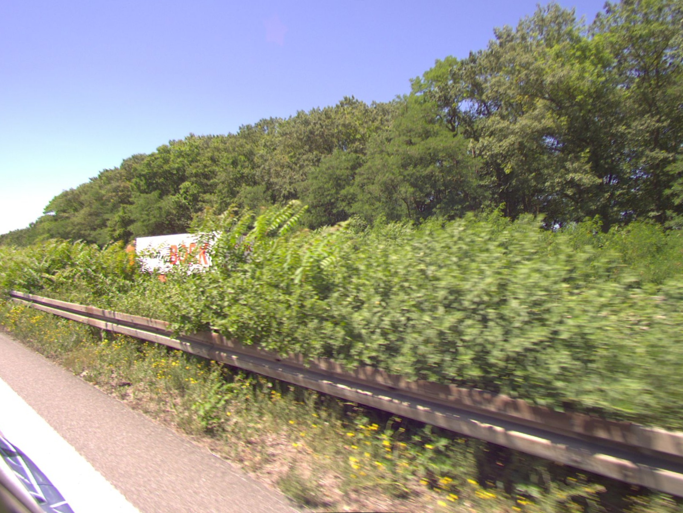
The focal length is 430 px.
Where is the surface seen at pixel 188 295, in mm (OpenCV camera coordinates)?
(-2273, 559, 6492)

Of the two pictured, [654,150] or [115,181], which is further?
[115,181]

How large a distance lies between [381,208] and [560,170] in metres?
16.9

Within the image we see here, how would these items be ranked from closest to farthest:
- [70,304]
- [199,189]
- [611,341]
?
[611,341] < [70,304] < [199,189]

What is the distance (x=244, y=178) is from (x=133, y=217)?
65.3ft

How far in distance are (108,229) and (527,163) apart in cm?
7047

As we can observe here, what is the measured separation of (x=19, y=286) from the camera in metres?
10.8

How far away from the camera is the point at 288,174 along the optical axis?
53.9 m

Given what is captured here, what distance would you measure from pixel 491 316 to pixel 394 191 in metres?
37.3

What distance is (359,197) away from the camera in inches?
1887

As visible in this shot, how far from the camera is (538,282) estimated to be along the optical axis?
2.49m

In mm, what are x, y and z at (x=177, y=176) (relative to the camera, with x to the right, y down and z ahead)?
(-29117, -13771, 77474)

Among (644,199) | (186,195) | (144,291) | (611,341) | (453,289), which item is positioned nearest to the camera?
(611,341)

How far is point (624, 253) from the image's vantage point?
21951 millimetres

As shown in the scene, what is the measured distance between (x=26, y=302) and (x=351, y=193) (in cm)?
3433

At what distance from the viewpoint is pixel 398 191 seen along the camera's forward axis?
3765 centimetres

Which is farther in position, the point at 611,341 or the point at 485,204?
the point at 485,204

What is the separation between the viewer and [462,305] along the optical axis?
2834 millimetres

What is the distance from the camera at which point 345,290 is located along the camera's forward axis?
3728 millimetres

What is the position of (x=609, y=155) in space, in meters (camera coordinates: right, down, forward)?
(21.01, -7.68, 32.31)

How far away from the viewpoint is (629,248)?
22174mm

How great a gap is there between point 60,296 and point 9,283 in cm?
343

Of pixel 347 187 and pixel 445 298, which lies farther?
pixel 347 187
